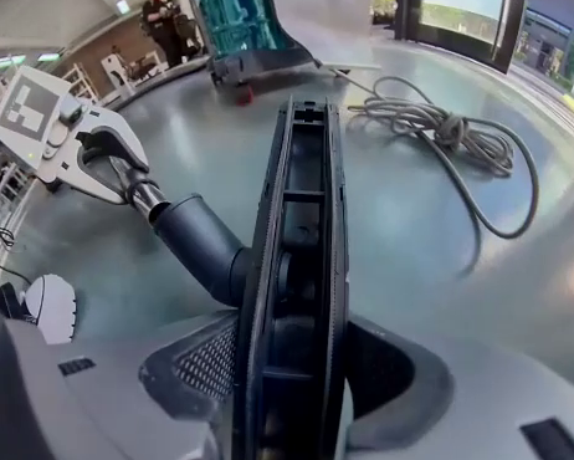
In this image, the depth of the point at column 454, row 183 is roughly 18 cm.
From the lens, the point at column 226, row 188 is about 23 cm away.
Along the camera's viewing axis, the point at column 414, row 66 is 46 cm out.
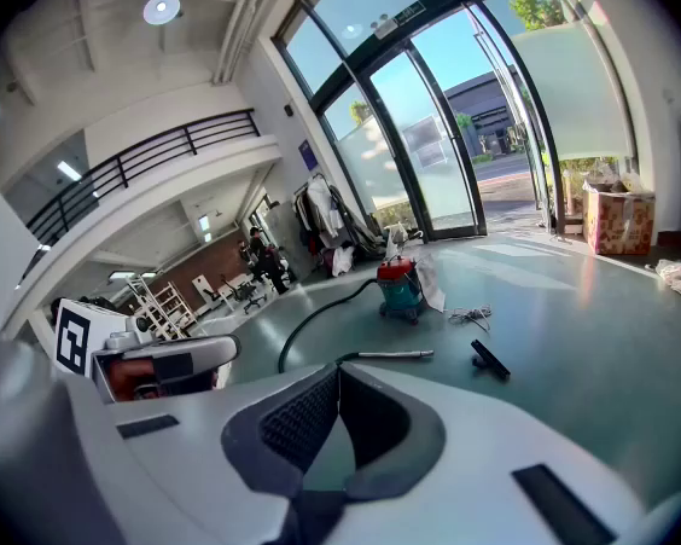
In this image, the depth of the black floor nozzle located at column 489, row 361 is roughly 71 cm.
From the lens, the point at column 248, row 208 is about 566 cm away.
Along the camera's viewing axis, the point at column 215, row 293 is 610 cm out.
